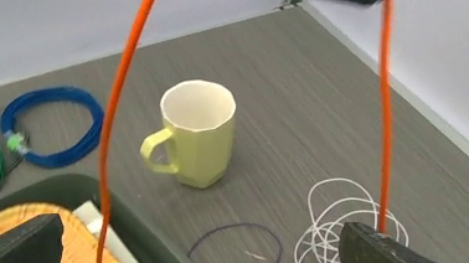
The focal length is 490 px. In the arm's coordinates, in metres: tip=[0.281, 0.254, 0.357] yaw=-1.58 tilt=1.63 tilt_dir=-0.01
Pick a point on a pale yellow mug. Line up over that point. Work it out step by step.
Pale yellow mug: pixel (197, 132)
Going straight down, the gripper lands: below the image
Gap right in the image ≈ -0.004 m
Gap up in the image ≈ 0.291 m
Image right, in the arm's axes = (cos(yaw), sin(yaw)) = (cos(-1.58), sin(-1.58)) = (-0.009, -1.000)
Image up, in the arm's axes = (-sin(yaw), cos(yaw)) = (1.000, -0.009)
Move = gap right × image right + gap up × image up = -0.004 × (-0.009, -1.000) + 0.291 × (1.000, -0.009) = (0.291, 0.001) m
Target = tip + move = (0.281, 0.254) + (0.291, 0.001) = (0.572, 0.255) m
Distance to move = √(0.291² + 0.001²) = 0.291 m
Lined up to begin with (within 0.02 m)? 0.291 ≥ 0.02, so no
